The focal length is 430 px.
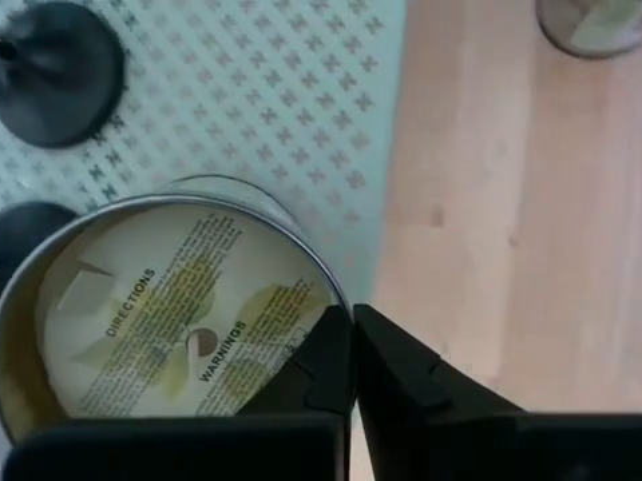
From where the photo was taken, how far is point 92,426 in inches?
1.35

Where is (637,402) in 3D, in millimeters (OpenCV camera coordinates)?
(207, 106, 287)

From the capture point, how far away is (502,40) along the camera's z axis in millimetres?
293

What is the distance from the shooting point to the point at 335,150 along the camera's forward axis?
0.176 m

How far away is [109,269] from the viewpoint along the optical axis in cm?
11.6

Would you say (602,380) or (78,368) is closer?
(78,368)

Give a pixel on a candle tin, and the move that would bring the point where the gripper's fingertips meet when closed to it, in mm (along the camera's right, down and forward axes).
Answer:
(161, 321), offset (-51, 2, 10)

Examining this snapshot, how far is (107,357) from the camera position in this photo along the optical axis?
0.120m

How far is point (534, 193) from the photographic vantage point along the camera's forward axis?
29.3 centimetres

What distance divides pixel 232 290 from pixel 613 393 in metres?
0.289

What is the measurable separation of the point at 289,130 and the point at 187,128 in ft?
0.146

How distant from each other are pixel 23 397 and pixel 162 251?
0.053 metres

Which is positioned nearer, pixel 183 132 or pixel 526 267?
pixel 183 132

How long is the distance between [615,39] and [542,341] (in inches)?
7.93

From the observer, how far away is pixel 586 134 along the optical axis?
0.288m

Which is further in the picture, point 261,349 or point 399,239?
point 399,239

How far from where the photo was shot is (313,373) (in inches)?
2.73

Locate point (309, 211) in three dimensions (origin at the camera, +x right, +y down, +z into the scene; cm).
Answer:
(-0.5, -1.2, 17.8)
